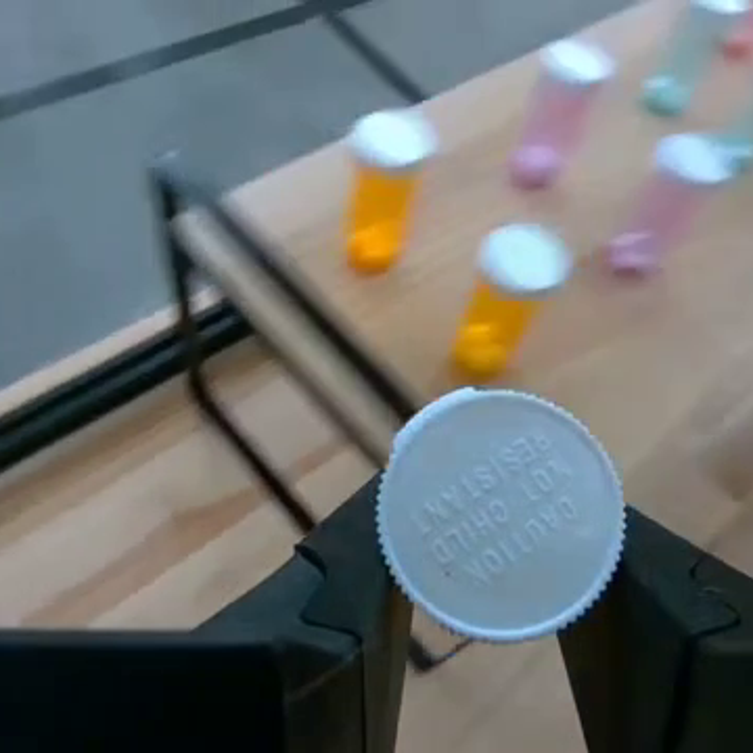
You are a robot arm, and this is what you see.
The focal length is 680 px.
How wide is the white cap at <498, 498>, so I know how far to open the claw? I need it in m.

0.026 m

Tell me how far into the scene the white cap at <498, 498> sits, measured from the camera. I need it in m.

0.072 m

